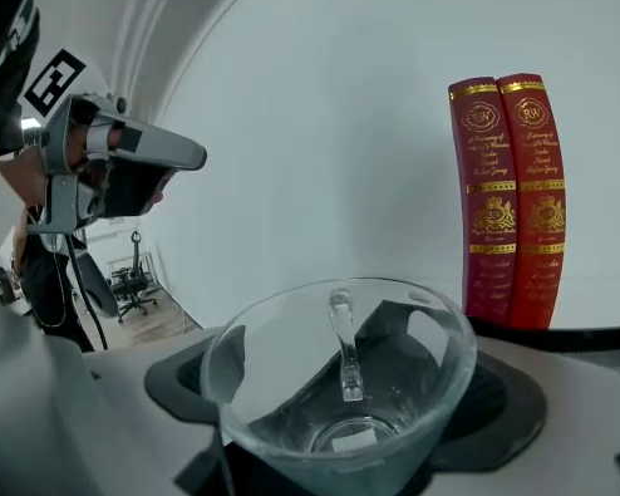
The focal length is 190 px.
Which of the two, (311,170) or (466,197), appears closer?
(466,197)

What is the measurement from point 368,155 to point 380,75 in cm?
17.5

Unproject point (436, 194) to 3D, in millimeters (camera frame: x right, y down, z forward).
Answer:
(226, -96, 287)

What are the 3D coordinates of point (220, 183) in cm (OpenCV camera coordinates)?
(-39.5, -27.2, 77.0)

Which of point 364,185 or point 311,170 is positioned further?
point 311,170

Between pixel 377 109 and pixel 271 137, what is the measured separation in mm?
326

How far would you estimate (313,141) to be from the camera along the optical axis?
428mm

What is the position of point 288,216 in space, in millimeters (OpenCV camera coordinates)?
(-64, -90, 544)

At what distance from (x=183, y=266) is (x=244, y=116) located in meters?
1.299

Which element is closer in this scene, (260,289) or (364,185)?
(364,185)

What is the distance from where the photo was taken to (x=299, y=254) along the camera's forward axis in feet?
1.806

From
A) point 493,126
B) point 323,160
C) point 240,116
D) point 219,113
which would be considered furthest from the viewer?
point 219,113

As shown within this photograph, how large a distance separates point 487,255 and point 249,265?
746 mm

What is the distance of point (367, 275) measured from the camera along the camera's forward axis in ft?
1.384

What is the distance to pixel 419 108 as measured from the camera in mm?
261

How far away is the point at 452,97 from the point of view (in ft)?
0.401

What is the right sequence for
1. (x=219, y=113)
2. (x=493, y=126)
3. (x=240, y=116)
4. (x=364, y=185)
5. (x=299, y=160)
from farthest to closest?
(x=219, y=113)
(x=240, y=116)
(x=299, y=160)
(x=364, y=185)
(x=493, y=126)

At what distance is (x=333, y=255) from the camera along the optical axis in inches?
18.58

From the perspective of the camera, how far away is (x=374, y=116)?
319mm

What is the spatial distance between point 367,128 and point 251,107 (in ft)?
1.468

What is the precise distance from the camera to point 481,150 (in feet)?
0.387

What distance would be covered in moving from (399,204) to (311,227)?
235mm

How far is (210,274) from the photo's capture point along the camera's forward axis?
1.066m
